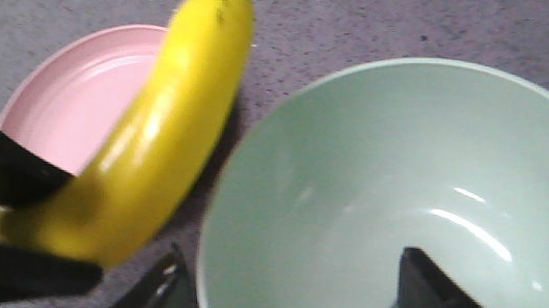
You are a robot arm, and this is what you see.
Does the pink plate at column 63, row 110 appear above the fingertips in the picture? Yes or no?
Yes.

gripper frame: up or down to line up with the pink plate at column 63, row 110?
Down.

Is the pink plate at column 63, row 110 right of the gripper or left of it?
Left.

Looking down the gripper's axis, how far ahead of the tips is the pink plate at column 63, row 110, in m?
Around 0.340 m.

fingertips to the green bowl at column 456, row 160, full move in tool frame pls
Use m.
Right 0.100 m, down 0.041 m and forward 0.176 m.

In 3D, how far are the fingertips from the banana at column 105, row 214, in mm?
Around 125 mm.

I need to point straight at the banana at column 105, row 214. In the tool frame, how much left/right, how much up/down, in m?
Left 0.076 m and down 0.031 m.

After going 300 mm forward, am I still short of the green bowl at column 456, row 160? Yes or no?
No.

